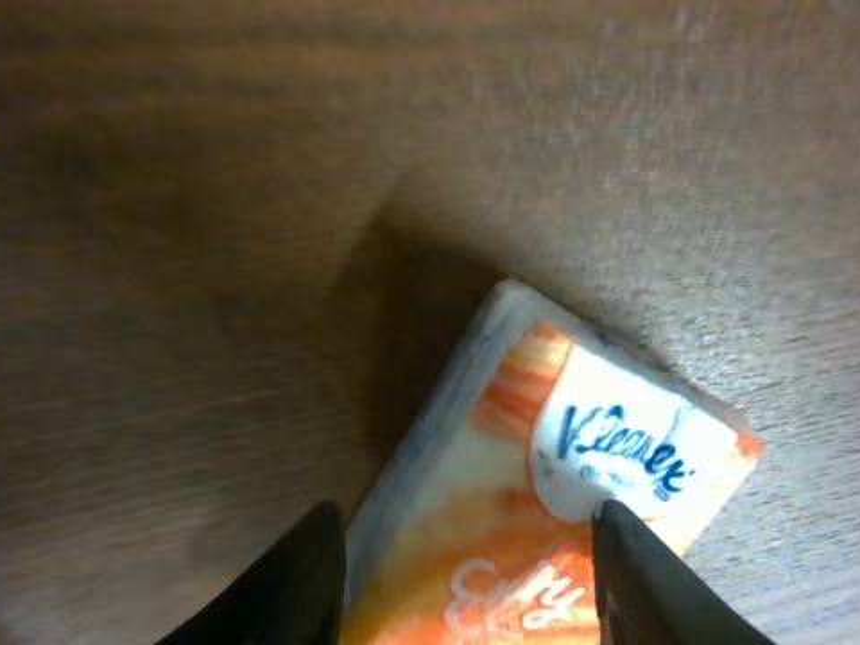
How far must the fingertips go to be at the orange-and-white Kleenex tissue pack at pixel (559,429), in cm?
2.5 centimeters
